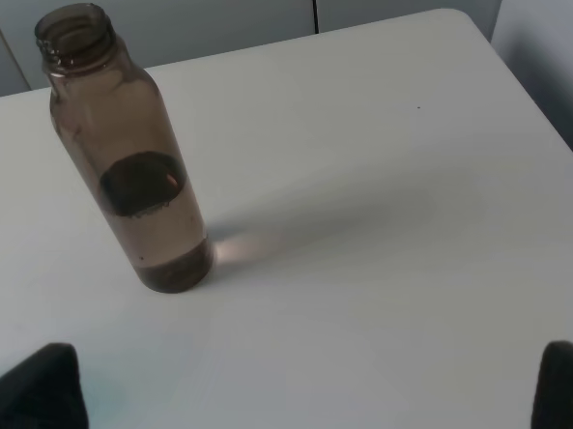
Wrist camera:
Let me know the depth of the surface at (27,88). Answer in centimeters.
About 77.8cm from the camera.
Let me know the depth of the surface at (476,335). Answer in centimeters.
About 40.4cm from the camera.
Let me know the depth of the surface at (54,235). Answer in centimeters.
About 49.2cm from the camera.
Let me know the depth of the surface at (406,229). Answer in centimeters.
About 46.7cm from the camera.
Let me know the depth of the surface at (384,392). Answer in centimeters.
About 38.4cm from the camera.
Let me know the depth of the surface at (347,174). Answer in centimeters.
About 51.0cm from the camera.
